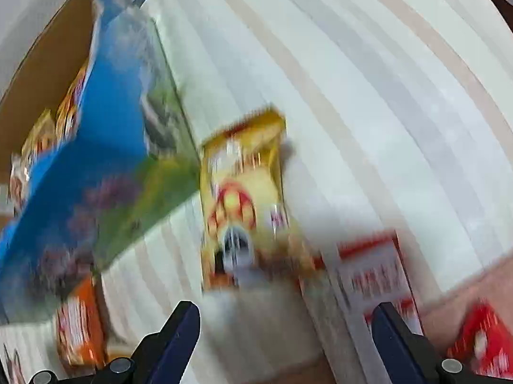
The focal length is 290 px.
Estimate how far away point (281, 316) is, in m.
0.180
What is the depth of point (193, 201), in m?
0.214
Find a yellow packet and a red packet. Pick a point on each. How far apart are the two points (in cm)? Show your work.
Yellow packet: at (251, 242), depth ≈ 15.8 cm
Red packet: at (486, 345), depth ≈ 12.7 cm
Offset across the image ≈ 14.9 cm
Depth offset = 15.8 - 12.7 = 3.1 cm
Total distance = sqrt(offset across the image^2 + depth offset^2) = sqrt(14.9^2 + 3.1^2) = 15.2 cm
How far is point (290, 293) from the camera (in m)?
0.179
